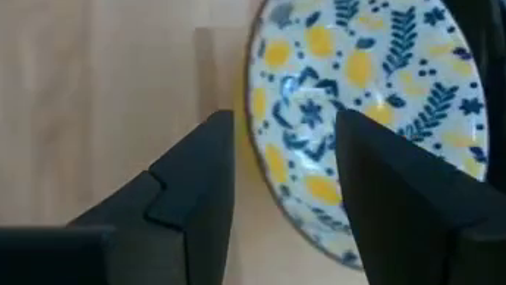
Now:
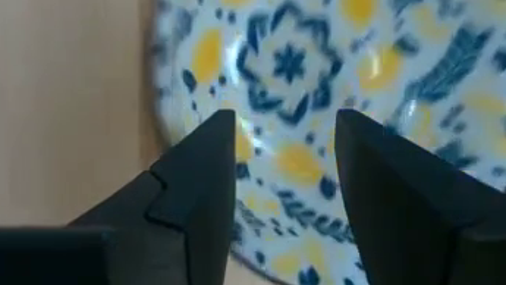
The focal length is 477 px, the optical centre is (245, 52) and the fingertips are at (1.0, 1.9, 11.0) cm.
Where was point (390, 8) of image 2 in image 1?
[382, 72]
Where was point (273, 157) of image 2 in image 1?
[305, 184]
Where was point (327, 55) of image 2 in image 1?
[337, 108]
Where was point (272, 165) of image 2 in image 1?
[305, 189]
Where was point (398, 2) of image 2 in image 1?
[387, 67]
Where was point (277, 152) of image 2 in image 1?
[308, 180]
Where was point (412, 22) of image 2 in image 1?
[399, 82]
